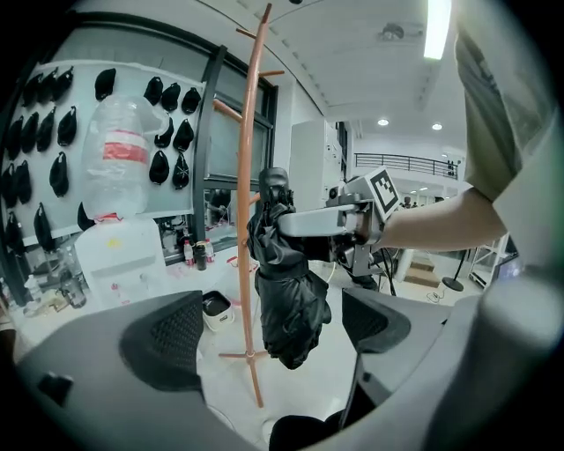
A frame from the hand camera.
The spot at pixel (286, 107) sits 136.5 centimetres from the camera.
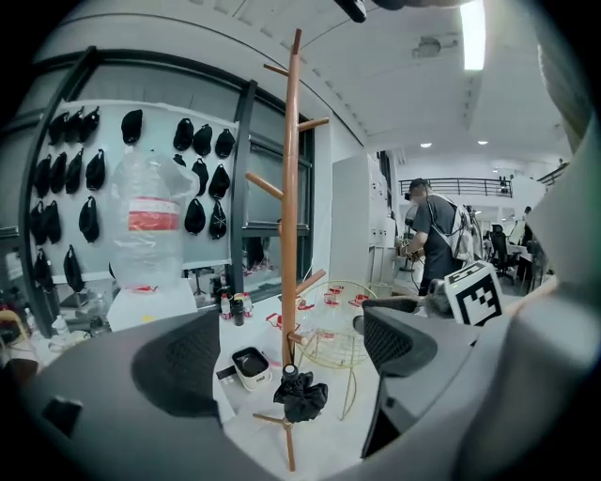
The spot at pixel (362, 228) sits 127.4 centimetres from the camera.
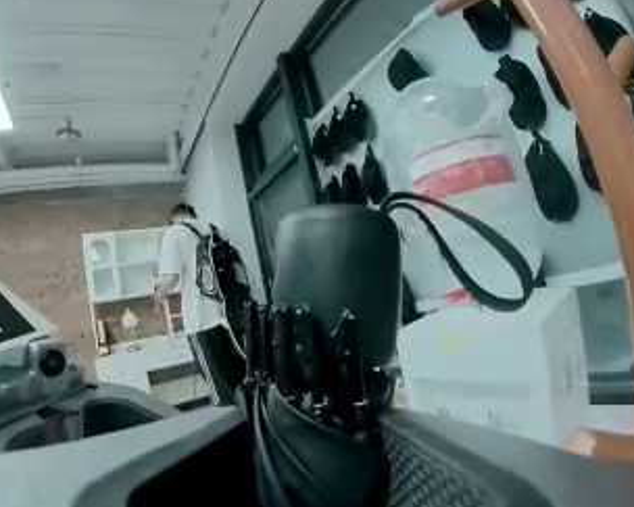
The spot at pixel (363, 26) sits 149.9 centimetres from the camera.
